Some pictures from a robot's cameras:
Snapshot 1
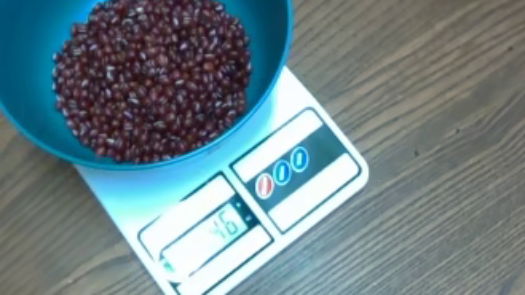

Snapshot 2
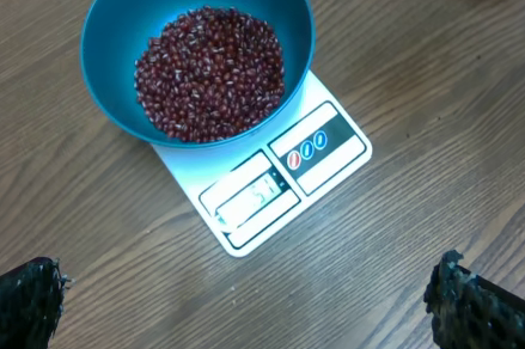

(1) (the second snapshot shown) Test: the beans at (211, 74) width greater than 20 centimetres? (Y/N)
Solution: N.
